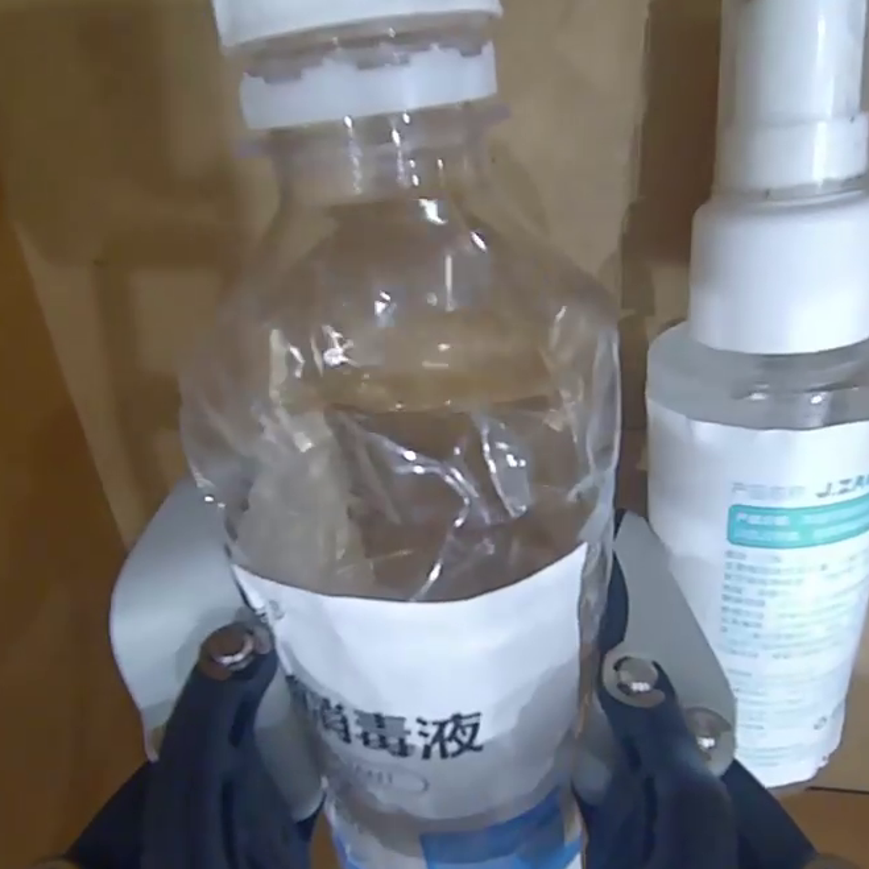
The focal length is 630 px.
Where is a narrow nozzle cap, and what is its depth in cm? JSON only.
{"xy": [794, 123], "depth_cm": 7.8}
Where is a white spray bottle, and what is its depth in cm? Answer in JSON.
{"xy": [782, 398], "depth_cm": 8.8}
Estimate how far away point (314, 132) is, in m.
0.066
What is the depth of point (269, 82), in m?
0.064
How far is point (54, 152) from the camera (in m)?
0.110
